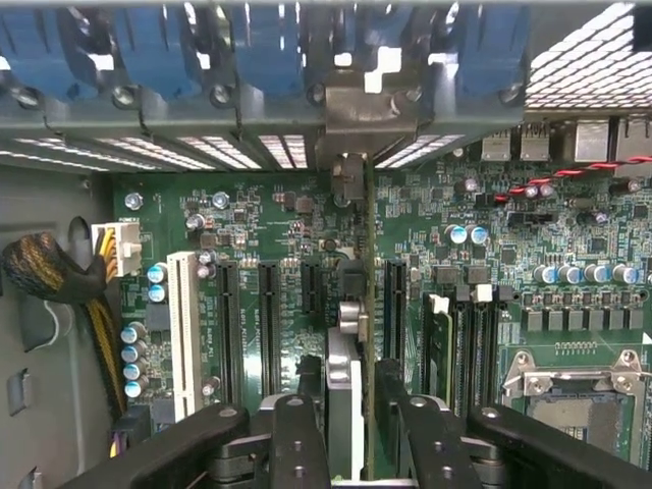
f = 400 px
[request] So how far is the motherboard at x=275, y=219 from the point at x=189, y=338?
[reply] 7.0 centimetres
[request] Can you measure the memory stick at x=438, y=346 to the processor socket at x=576, y=398?
[reply] 8.9 centimetres
[request] What distance separates the point at x=480, y=88 from the camera?
[reply] 8.0 centimetres
